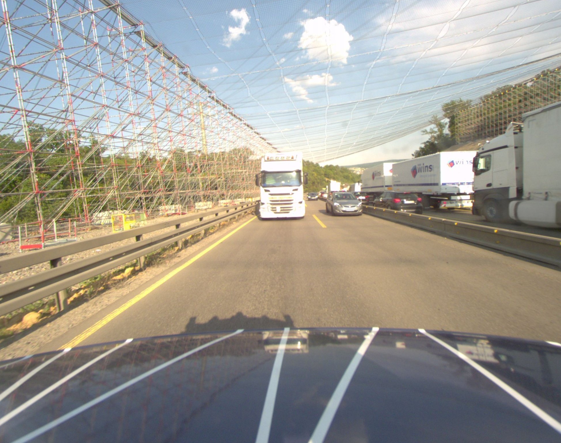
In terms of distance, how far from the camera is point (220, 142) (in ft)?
148

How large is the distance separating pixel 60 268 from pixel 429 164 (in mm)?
17947

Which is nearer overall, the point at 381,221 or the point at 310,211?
the point at 381,221

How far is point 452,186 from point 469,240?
948 centimetres

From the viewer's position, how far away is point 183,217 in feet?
73.3

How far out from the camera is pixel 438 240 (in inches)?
325

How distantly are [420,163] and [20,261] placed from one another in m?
20.1

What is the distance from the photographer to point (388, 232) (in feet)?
32.9

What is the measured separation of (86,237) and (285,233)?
33.8 feet

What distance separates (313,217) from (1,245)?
1557cm

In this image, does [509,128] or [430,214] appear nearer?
[509,128]

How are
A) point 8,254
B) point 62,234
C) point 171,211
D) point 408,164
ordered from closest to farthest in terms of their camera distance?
point 8,254 < point 62,234 < point 408,164 < point 171,211

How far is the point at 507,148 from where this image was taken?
9.50 meters

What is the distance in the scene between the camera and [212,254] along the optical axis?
295 inches

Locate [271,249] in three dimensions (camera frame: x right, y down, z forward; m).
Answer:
(-0.25, 0.82, 7.89)

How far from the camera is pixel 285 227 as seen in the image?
494 inches

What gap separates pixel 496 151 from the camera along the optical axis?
10.1 m

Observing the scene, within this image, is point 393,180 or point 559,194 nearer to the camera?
point 559,194

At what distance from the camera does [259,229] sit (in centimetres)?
1208

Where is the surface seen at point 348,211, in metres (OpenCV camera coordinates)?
(4.21, -0.67, 15.92)

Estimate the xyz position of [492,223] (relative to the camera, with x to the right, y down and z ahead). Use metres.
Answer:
(8.74, 0.06, 10.62)

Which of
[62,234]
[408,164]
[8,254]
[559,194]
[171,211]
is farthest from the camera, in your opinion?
[171,211]

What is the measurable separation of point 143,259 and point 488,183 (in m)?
12.8
